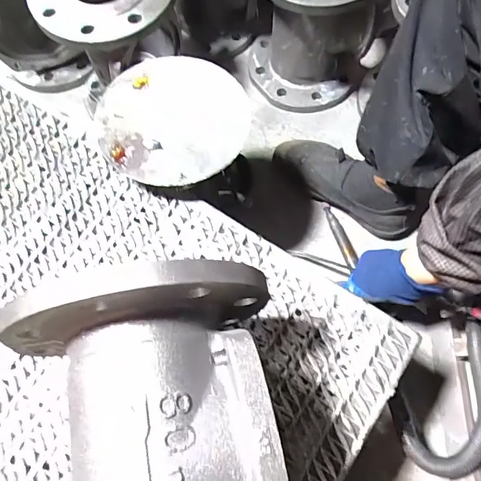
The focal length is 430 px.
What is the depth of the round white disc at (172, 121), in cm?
49.1
